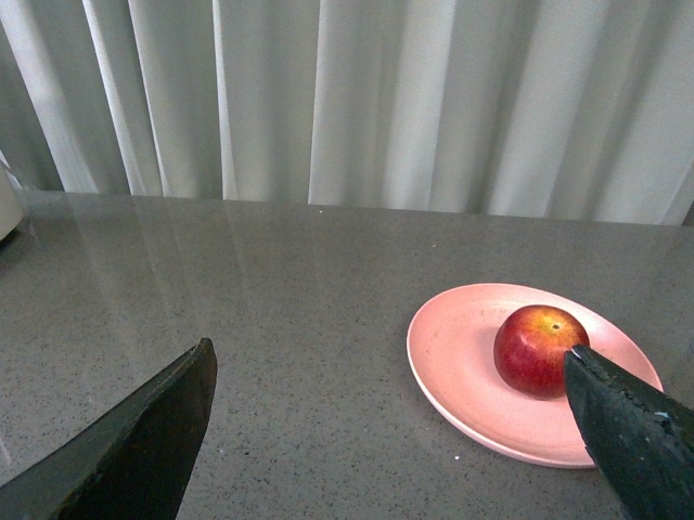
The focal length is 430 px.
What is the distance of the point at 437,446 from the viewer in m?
0.346

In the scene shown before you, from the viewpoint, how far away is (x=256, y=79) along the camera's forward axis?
638 millimetres

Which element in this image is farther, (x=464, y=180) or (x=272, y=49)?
(x=464, y=180)

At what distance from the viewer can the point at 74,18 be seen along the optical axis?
2.100 ft

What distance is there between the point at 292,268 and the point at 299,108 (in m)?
0.266

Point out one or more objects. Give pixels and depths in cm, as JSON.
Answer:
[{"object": "apple", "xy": [537, 349], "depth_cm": 35.7}, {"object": "plate", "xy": [455, 359], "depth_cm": 42.5}]

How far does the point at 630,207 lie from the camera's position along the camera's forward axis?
0.690 metres

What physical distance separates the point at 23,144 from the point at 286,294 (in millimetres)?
611

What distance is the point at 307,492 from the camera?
31.4cm

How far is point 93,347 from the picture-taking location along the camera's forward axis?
44.5cm

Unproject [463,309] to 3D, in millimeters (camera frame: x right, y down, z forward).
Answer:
(131, 48, 484)

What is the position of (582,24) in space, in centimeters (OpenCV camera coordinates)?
(30.4, -31.2, 55.2)

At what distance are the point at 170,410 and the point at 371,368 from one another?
1.153 feet

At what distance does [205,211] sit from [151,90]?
20.1 centimetres

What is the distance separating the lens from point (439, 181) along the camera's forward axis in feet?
2.295

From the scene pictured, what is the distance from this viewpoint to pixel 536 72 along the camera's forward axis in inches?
23.37

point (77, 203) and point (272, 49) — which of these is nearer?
point (272, 49)

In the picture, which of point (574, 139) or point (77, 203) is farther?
point (77, 203)
